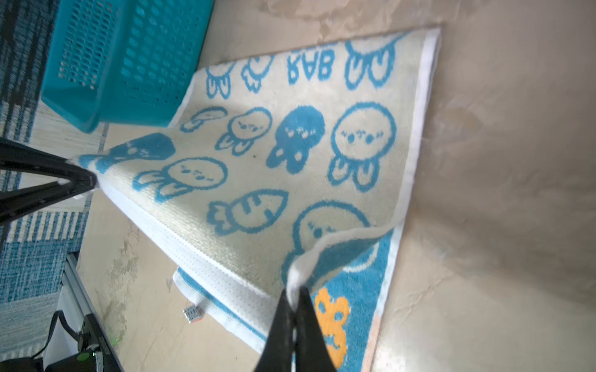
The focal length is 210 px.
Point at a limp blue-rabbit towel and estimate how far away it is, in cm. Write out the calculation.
Location: (282, 166)
Edges: (133, 140), (407, 204)
Span in pixels = sqrt((407 - 133)**2 + (204 - 140)**2) = 281 px
Physical span ~ 24.5 cm
Depth = focal length * physical span / span in pixels = 210 * 24.5 / 281 = 18.3 cm
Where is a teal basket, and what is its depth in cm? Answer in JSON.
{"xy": [123, 59], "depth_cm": 22.6}
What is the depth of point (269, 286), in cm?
10.9
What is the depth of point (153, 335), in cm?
30.8
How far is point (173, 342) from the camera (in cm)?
28.3
